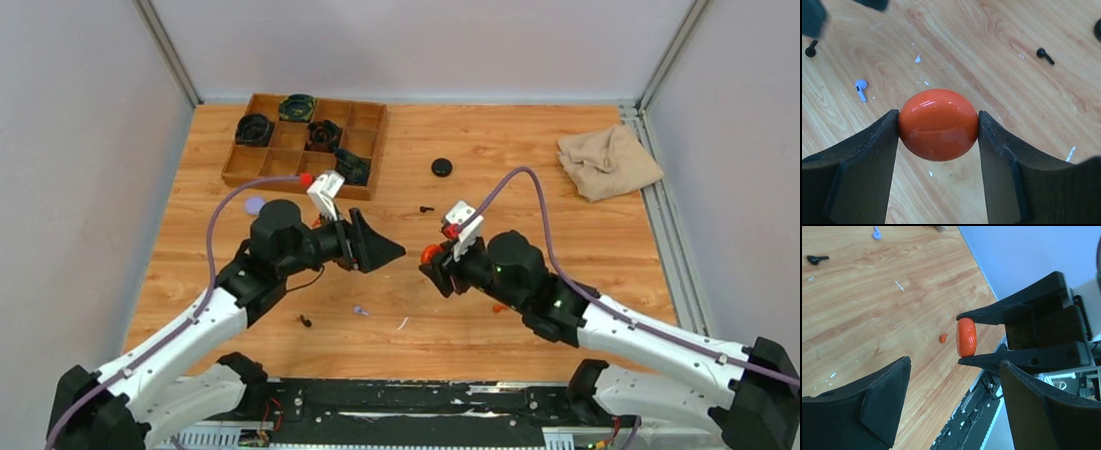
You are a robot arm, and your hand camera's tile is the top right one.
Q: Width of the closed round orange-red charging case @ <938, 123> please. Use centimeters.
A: about 4.5 cm
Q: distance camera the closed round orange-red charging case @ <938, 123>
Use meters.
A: about 0.128 m
